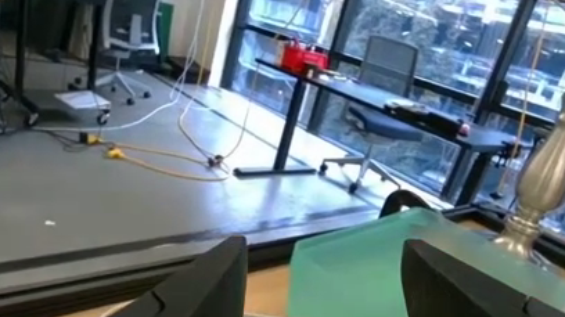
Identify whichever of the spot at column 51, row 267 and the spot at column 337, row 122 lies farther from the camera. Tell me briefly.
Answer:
The spot at column 337, row 122, I'd say.
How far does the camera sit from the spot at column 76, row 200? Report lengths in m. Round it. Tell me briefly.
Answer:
Estimated at 2.1 m.
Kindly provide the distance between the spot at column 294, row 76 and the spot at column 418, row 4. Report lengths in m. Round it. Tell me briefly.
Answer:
Straight line: 1.6 m.
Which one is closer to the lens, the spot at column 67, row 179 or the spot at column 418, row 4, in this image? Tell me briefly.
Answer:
I'd say the spot at column 67, row 179.
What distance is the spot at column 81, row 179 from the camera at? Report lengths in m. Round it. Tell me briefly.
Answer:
Close to 2.3 m.
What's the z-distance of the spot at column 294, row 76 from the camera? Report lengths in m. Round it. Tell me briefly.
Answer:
The spot at column 294, row 76 sits about 2.6 m away.
